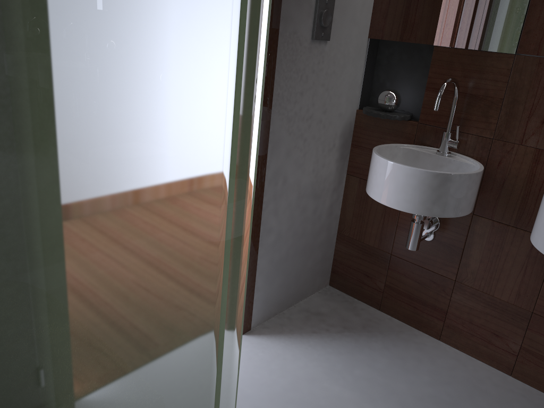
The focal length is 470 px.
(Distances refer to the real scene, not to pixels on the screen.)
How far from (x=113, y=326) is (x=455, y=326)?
1898mm

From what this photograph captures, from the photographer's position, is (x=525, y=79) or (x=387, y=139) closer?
(x=525, y=79)

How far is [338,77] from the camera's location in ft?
6.65

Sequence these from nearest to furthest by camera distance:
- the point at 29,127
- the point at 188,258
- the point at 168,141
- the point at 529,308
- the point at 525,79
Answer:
the point at 29,127
the point at 168,141
the point at 188,258
the point at 525,79
the point at 529,308

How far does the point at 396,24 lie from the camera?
2.01 meters

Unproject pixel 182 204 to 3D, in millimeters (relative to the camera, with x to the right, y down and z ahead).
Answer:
(-109, 1, 575)

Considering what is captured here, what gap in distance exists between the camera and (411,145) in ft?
6.56

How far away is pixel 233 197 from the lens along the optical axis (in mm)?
641

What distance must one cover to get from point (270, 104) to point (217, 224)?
1.19 meters

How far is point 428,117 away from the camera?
2.00 meters

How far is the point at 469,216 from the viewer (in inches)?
77.3

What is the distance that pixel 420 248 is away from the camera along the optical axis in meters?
2.14

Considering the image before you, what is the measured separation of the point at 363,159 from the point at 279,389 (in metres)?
1.10

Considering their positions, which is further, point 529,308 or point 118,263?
point 529,308

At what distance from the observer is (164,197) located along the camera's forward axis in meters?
0.55

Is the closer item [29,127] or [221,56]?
[29,127]

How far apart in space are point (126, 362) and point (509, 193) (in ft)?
5.55

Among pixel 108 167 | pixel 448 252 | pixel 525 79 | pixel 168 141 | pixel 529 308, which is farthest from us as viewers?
pixel 448 252

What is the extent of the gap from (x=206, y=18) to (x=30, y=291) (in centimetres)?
34

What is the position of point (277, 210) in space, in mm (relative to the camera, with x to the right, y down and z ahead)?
(24, 28, 1996)

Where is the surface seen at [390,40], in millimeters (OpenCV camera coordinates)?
(512, -709, 2039)

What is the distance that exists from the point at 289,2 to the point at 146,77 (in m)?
1.33

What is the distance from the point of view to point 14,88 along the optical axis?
395 mm
